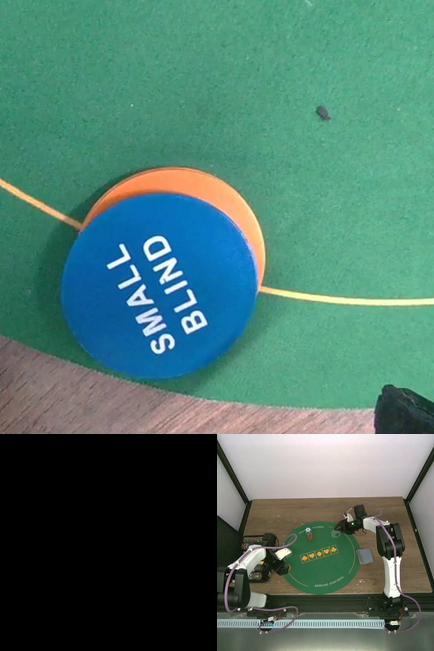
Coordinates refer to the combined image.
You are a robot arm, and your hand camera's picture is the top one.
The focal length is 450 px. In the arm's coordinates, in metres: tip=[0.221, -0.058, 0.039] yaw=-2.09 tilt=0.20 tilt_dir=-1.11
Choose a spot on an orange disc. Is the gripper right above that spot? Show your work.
Orange disc: at (204, 192)
Going straight down, the gripper lands at: (167, 363)
Gap right in the image ≈ 0.011 m
Gap up in the image ≈ 0.044 m
Image right, in the arm's axes = (cos(yaw), sin(yaw)) = (cos(-2.09), sin(-2.09)) = (-0.496, -0.868)
Image up, in the arm's axes = (-sin(yaw), cos(yaw)) = (0.868, -0.496)
Move = gap right × image right + gap up × image up = 0.011 × (-0.496, -0.868) + 0.044 × (0.868, -0.496) = (0.033, -0.031) m
Goal = tip + move = (0.221, -0.058) + (0.033, -0.031) = (0.254, -0.089) m
Length of the move = √(0.033² + (-0.031)²) = 0.045 m
Lined up (within 0.02 m)? 0.045 ≥ 0.02, so no
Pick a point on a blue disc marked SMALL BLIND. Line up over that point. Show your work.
Blue disc marked SMALL BLIND: at (160, 286)
Going straight down, the gripper lands at: (167, 363)
Gap right in the image ≈ -0.002 m
Gap up in the image ≈ 0.022 m
Image right, in the arm's axes = (cos(yaw), sin(yaw)) = (cos(-2.09), sin(-2.09)) = (-0.496, -0.868)
Image up, in the arm's axes = (-sin(yaw), cos(yaw)) = (0.868, -0.496)
Move = gap right × image right + gap up × image up = -0.002 × (-0.496, -0.868) + 0.022 × (0.868, -0.496) = (0.020, -0.009) m
Goal = tip + move = (0.221, -0.058) + (0.020, -0.009) = (0.241, -0.067) m
Length of the move = √(0.020² + (-0.009)²) = 0.022 m
Already lined up (within 0.02 m)? 0.022 ≥ 0.02, so no
